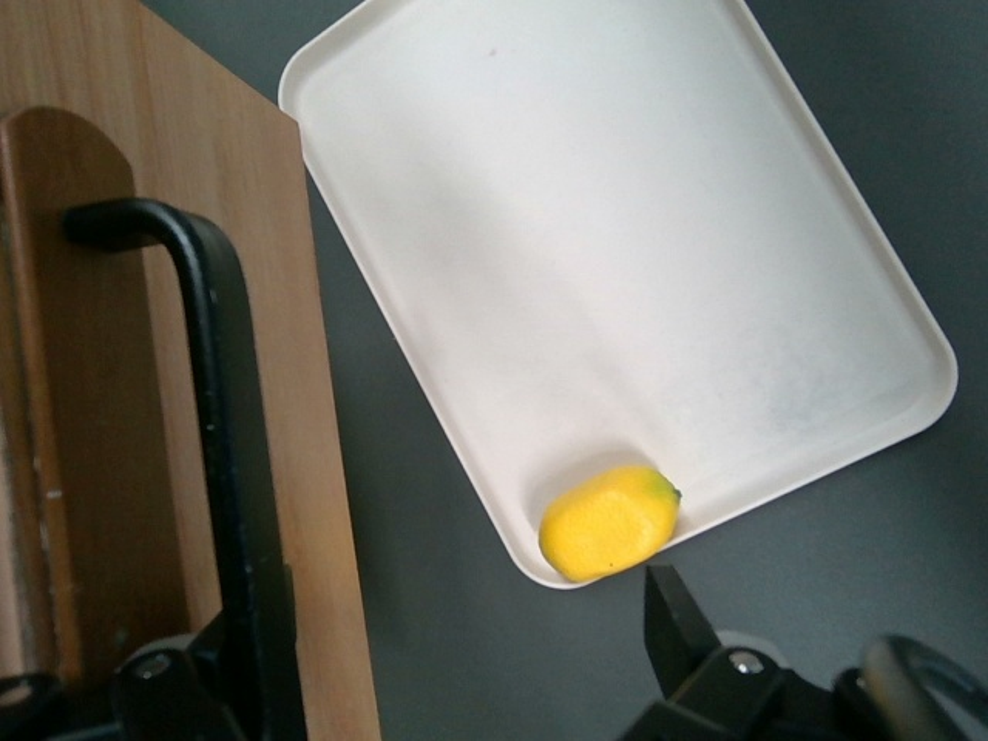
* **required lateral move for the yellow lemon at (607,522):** right
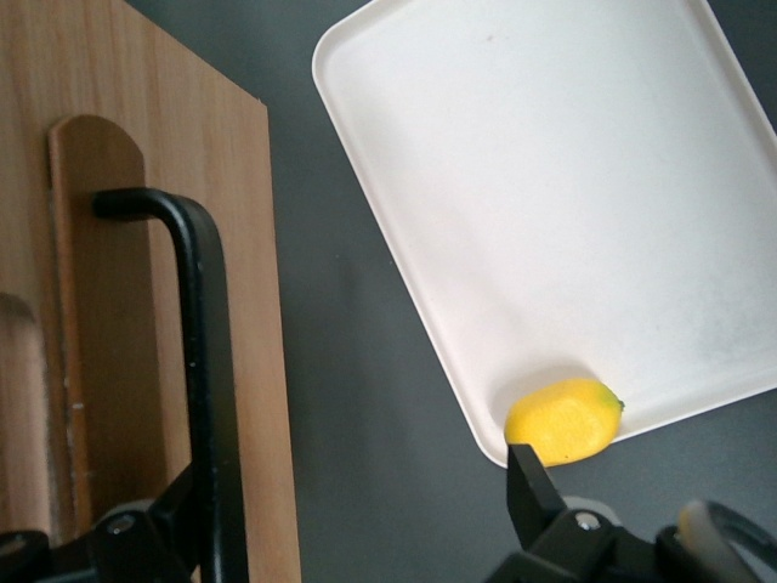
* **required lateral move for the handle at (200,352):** left
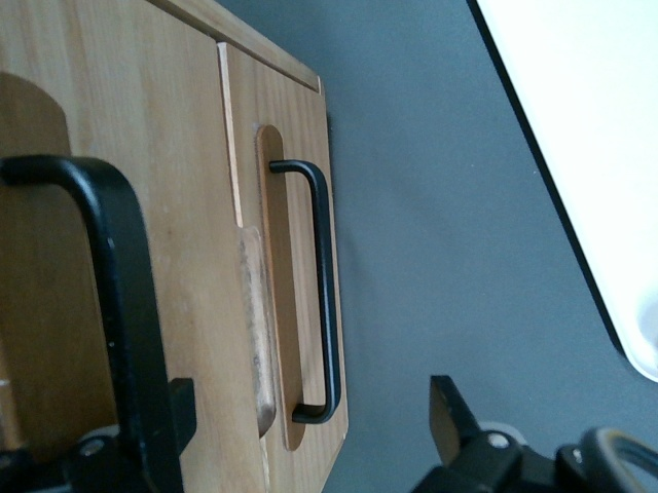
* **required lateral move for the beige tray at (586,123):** right
